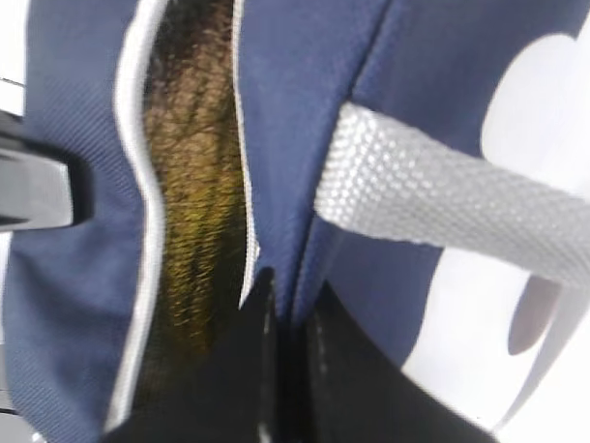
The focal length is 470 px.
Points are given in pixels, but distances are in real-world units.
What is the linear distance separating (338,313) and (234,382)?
2.8cm

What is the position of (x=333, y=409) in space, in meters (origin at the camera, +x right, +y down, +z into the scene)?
(0.005, 0.025, 0.065)

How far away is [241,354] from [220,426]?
0.78 inches

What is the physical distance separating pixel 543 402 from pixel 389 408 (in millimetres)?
259

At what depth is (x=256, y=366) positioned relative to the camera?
7.7 centimetres

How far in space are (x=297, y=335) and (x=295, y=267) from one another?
0.013 meters

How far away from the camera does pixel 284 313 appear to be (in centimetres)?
9.4

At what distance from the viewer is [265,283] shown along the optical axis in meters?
0.106

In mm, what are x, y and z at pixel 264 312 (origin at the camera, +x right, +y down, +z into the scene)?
(-6, 18, 93)

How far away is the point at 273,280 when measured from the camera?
0.350 ft

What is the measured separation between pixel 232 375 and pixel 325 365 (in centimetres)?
1.5

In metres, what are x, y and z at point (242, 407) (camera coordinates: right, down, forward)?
(-0.007, 0.025, 0.065)

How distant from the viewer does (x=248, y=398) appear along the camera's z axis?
2.67 inches

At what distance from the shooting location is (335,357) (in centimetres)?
7.9

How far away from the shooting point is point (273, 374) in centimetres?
7.8

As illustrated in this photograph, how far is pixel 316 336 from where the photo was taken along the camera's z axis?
0.086m

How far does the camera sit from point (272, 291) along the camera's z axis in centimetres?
10.2
